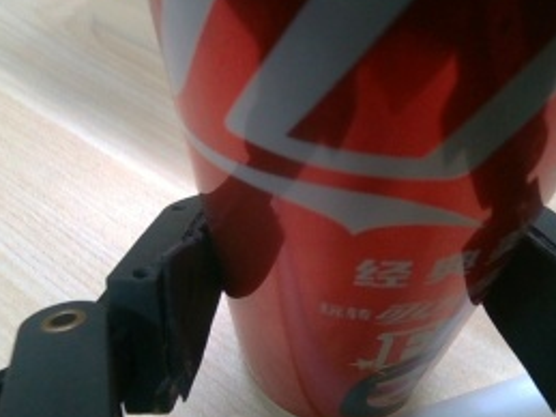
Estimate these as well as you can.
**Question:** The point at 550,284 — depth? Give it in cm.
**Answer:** 7.1 cm

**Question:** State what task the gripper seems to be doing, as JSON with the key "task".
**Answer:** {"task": "grasping a red drink can"}

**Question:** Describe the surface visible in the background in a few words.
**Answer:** Light wood-grain surface

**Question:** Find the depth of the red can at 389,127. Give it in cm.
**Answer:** 3.4 cm

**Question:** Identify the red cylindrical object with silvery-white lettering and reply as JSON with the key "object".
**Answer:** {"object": "drink can"}

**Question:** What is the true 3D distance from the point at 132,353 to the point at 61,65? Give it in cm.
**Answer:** 19.4 cm

